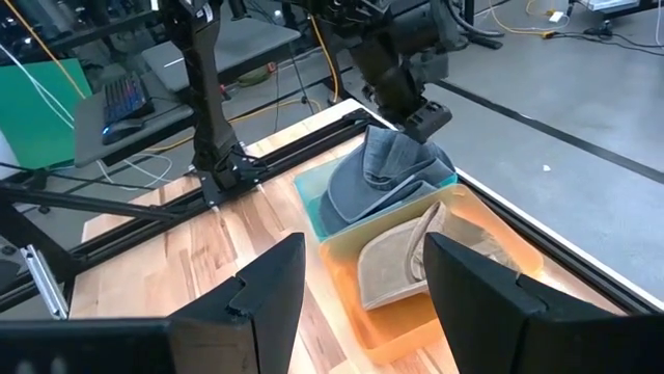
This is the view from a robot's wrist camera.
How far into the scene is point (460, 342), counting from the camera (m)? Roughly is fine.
0.08
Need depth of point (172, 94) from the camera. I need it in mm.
1082
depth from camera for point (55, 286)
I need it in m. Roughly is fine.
0.62
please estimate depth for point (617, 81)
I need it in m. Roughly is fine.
2.19
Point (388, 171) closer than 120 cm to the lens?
yes
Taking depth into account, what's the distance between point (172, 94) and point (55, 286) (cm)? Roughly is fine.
67
